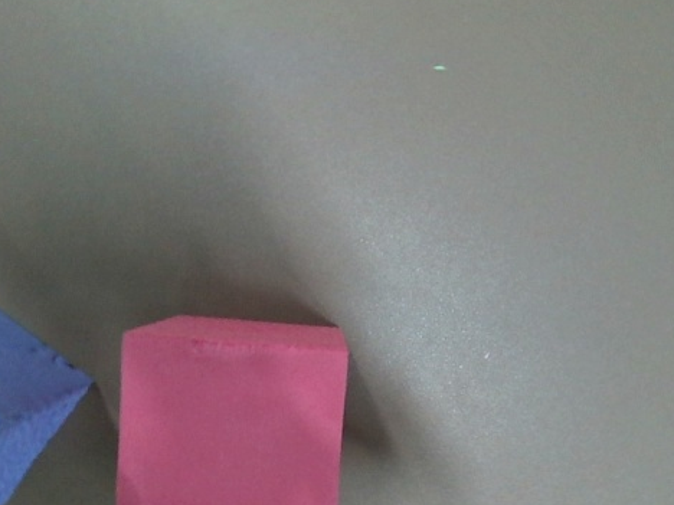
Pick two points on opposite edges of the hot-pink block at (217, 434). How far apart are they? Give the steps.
True size ≈ 5.9 cm
Edge pixels: (121, 428), (340, 442)
Apparent size = √((340 − 121)² + (442 − 428)²) = 219 px
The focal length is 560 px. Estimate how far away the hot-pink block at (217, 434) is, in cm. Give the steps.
Distance from the camera = focal length × true size / apparent size = 560 × 5.9 / 219 = 15.1 cm
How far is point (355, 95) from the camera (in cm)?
19.7
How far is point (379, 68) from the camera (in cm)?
19.7
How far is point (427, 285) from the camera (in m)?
0.205
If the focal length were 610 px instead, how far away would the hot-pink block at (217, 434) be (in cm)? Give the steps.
Distance from the camera = focal length × true size / apparent size = 610 × 5.9 / 219 = 16.4 cm
